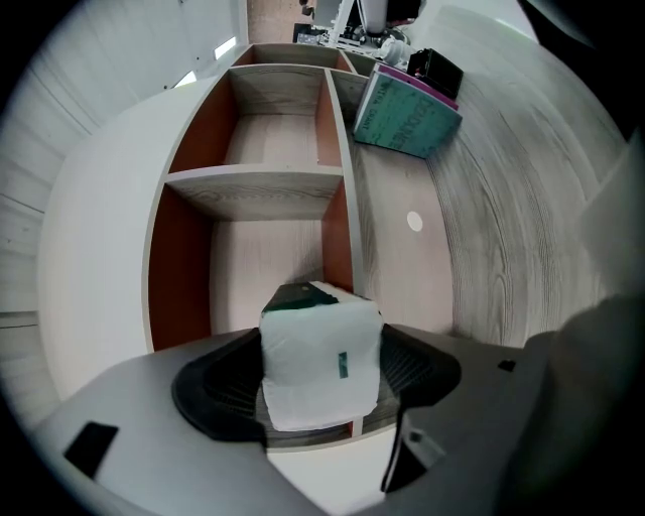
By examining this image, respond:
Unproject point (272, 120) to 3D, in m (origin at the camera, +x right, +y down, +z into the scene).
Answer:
(-0.126, -0.343, 0.301)

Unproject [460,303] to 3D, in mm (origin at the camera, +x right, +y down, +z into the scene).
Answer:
(348, 123, 297)

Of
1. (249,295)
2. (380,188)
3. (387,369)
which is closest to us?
(387,369)

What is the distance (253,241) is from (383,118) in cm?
38.7

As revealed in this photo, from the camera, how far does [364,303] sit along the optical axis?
0.254ft

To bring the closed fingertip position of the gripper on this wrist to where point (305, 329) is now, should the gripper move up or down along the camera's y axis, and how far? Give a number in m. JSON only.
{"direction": "up", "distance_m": 0.017}

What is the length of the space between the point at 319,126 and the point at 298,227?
22.4 cm

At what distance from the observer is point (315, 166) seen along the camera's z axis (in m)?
0.15

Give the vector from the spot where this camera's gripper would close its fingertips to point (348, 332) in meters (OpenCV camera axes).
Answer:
(0.005, -0.014, -0.037)

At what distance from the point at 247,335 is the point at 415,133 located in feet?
1.65

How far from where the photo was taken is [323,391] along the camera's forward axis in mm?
66

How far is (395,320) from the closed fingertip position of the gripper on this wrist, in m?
0.24

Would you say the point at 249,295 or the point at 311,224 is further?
the point at 311,224

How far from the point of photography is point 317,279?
26.4cm

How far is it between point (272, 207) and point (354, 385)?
22.6 cm

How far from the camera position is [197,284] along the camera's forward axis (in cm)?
19.0

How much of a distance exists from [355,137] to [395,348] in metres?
0.43

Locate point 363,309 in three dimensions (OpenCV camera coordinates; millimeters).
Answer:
(22, 29, 76)

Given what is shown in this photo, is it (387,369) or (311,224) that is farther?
(311,224)

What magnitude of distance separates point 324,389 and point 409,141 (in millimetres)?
511

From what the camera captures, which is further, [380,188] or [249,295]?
[380,188]

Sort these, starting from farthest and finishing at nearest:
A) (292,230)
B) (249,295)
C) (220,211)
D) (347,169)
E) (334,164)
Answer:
(292,230) > (249,295) > (220,211) > (334,164) > (347,169)

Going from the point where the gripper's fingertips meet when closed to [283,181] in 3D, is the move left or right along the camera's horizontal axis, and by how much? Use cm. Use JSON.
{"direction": "left", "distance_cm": 5.1}

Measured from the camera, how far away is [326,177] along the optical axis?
0.16 meters

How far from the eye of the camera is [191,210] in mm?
176

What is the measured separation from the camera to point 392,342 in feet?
0.22

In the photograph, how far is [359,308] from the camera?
7.6 cm
